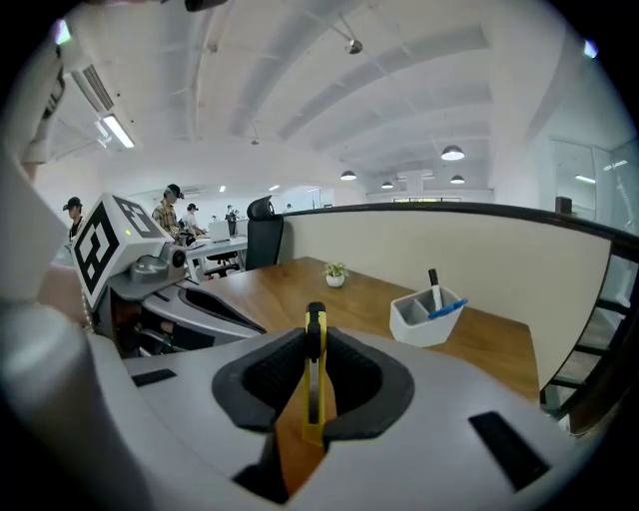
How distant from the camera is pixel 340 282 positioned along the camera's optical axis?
0.51 m

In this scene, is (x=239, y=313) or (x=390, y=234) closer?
(x=239, y=313)

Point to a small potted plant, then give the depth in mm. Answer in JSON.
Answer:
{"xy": [335, 274], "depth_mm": 504}

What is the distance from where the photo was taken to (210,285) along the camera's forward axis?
570 millimetres

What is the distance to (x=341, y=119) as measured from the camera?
10.407 ft

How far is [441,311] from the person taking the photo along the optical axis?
19.8 centimetres

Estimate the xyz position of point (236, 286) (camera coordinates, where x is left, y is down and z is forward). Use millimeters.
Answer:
(331, 139, 564)

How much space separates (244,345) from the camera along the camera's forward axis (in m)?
0.07

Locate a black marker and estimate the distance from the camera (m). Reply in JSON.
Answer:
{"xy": [434, 288], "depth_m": 0.278}

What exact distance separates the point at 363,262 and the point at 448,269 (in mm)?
318

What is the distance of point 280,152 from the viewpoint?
13.913ft

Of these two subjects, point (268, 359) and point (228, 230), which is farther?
point (228, 230)

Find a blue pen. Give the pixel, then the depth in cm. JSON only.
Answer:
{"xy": [446, 308], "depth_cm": 19.2}

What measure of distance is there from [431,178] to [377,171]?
2134 millimetres

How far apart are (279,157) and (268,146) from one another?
1.603 feet

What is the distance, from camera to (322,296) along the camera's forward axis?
0.47 metres

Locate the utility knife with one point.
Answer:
[313,383]

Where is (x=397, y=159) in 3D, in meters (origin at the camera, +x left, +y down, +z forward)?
(-3.003, -3.511, 4.725)

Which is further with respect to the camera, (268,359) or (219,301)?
(219,301)

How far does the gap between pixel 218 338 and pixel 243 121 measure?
15.428 ft

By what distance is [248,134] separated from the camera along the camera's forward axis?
11.178ft

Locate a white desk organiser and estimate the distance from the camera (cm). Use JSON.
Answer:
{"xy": [424, 318], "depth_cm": 24.2}
